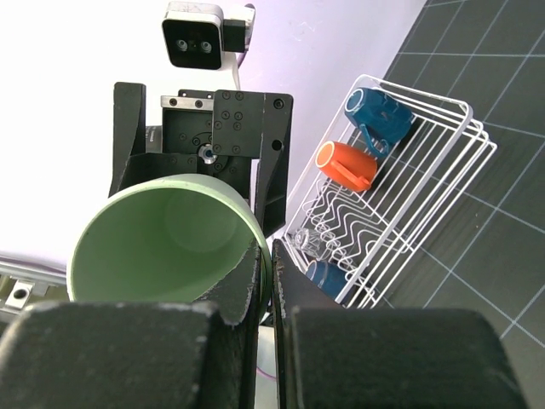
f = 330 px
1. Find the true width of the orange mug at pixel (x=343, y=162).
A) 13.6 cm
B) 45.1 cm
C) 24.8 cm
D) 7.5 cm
D)
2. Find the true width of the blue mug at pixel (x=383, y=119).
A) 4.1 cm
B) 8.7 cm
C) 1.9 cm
B)
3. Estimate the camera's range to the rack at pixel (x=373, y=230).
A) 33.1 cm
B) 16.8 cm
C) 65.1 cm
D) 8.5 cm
C)
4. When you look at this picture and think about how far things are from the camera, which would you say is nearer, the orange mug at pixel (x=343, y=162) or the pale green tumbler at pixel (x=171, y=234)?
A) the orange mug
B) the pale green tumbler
B)
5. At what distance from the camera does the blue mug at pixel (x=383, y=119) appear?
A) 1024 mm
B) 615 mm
B)
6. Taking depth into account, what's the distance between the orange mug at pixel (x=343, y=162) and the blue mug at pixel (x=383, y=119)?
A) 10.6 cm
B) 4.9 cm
A)
